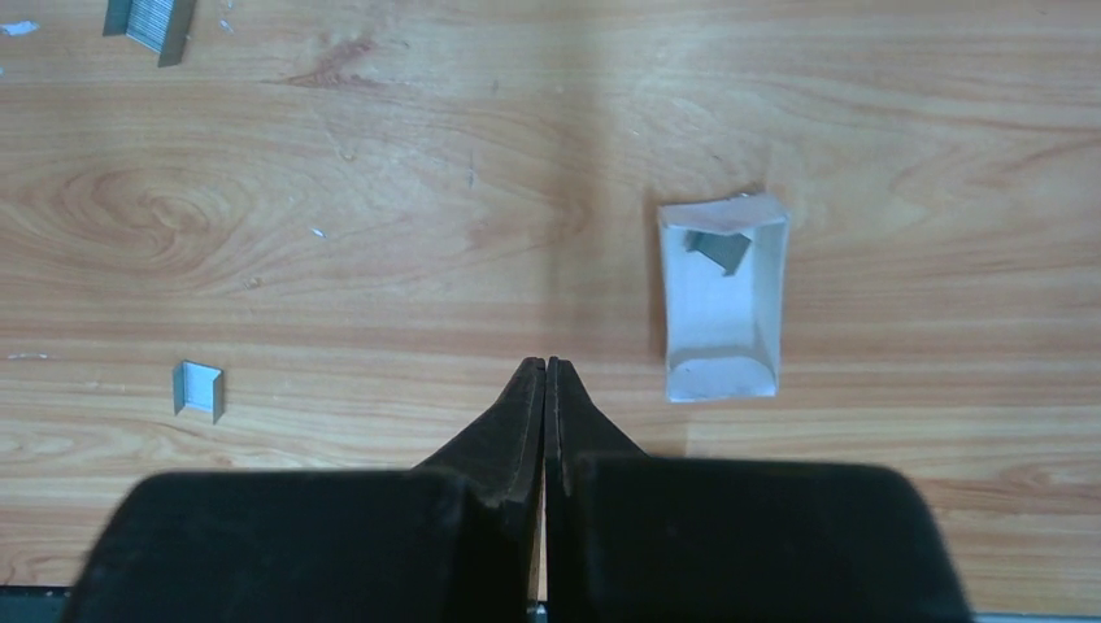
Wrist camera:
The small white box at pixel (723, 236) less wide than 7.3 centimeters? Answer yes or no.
yes
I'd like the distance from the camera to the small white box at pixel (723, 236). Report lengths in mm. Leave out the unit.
142
